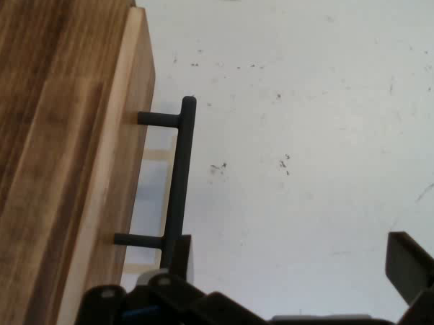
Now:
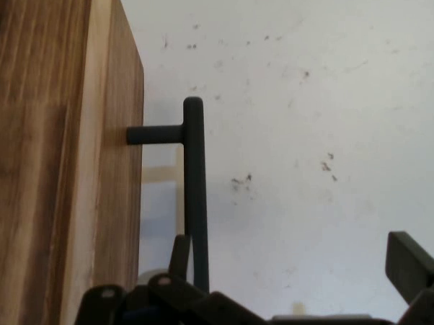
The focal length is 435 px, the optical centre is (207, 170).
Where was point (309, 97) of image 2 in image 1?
[278, 113]
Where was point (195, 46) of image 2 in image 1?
[197, 65]
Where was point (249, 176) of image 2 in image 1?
[224, 164]
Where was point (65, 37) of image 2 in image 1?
[107, 40]
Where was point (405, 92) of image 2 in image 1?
[350, 119]
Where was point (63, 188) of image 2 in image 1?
[95, 135]
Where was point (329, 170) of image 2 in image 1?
[285, 167]
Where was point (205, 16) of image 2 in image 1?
[208, 44]
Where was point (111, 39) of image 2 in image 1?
[138, 46]
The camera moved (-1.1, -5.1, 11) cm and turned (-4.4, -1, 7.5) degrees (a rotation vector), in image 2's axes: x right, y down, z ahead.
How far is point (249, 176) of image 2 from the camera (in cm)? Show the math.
Match in image 1: (224, 164)
Lens distortion: small
Without the rotation = (224, 164) rotated by (4.4, 1, -7.5) degrees = (229, 128)
Disparity in y = 128 - 176 = -48 px
Pixels from centre = 128 - 170 = -42 px
Depth = (focal length × move down - pixels from centre × move ahead) / disparity = (435 × (-5.1) - (-42) × 11) / (-48) = (-2218.5 - (-462)) / (-48) = -1756.5 / (-48) = 36.6 cm
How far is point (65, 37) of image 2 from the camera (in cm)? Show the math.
Match in image 1: (107, 40)
Lens distortion: small
Without the rotation = (107, 40) rotated by (4.4, 1, -7.5) degrees = (94, 18)
Disparity in x = 94 - 65 = 29 px
Pixels from centre = 94 - 207 = -113 px
Depth = (focal length × move right - pixels from centre × move ahead) / disparity = (435 × (-1.1) - (-113) × 11) / 29 = (-478.5 - (-1243)) / 29 = 764.5 / 29 = 26.4 cm
